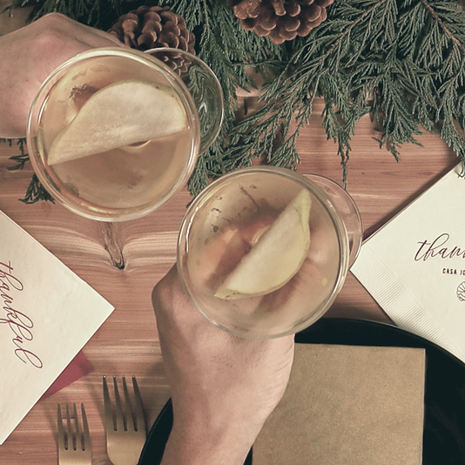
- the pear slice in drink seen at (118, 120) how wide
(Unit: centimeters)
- about 4 cm
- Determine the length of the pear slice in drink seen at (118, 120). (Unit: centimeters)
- about 8 cm
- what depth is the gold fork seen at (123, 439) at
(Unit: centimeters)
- about 74 cm
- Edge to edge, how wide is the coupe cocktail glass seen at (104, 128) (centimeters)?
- about 10 cm
